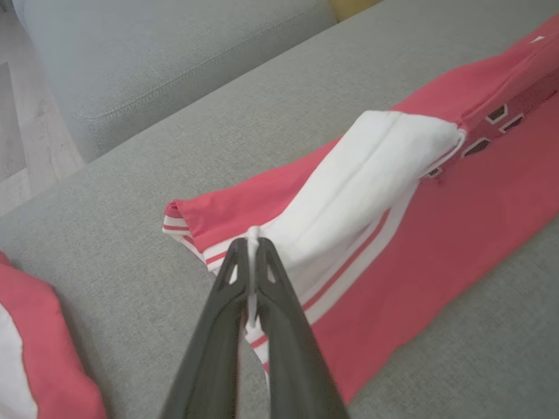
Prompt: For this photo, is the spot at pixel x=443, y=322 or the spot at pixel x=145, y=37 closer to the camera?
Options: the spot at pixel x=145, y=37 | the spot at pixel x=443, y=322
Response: the spot at pixel x=443, y=322

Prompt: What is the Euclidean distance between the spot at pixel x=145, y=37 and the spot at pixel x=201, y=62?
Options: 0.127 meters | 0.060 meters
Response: 0.127 meters

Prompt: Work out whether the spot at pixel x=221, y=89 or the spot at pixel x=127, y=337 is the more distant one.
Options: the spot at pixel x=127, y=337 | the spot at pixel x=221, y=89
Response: the spot at pixel x=221, y=89

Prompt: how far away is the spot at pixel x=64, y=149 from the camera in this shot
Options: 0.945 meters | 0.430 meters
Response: 0.945 meters

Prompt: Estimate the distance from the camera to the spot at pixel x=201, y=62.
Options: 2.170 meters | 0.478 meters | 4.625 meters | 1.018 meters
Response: 0.478 meters

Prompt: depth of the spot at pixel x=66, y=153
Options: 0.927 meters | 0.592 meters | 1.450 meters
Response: 0.927 meters

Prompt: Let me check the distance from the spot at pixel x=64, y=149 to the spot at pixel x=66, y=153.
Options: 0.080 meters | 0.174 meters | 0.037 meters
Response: 0.037 meters

